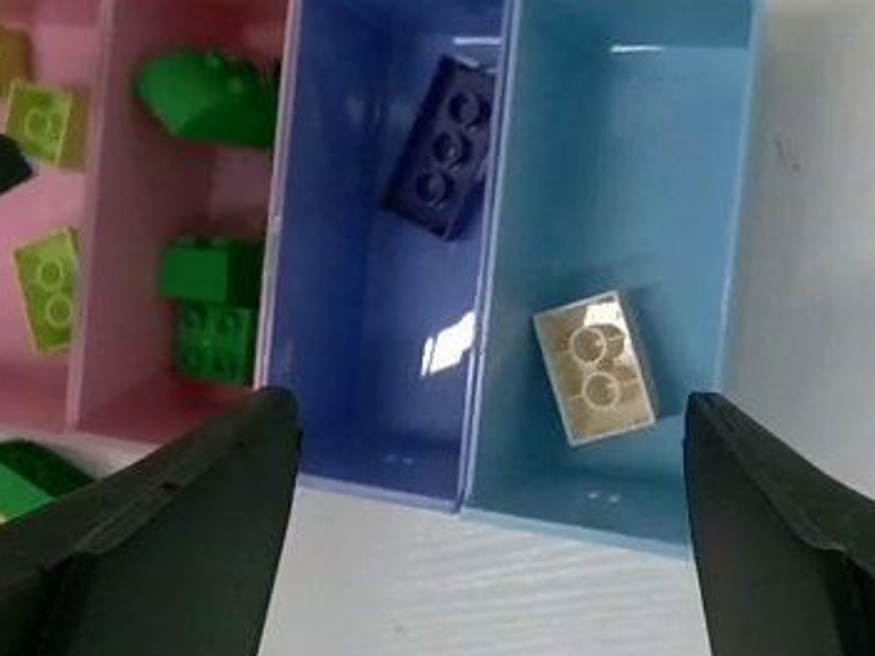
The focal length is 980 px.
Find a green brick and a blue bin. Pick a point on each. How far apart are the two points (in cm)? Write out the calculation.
Green brick: pixel (212, 331), depth: about 37.9 cm
Blue bin: pixel (632, 78), depth: about 35.3 cm
Difference across the image: about 18.5 cm
Depth difference = 37.9 - 35.3 = 2.6 cm
Straight-line distance = sqrt(difference across the image^2 + depth difference^2) = sqrt(18.5^2 + 2.6^2) = 18.7 cm
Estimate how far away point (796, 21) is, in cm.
34.2
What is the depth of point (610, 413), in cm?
33.5
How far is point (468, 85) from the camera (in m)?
0.364
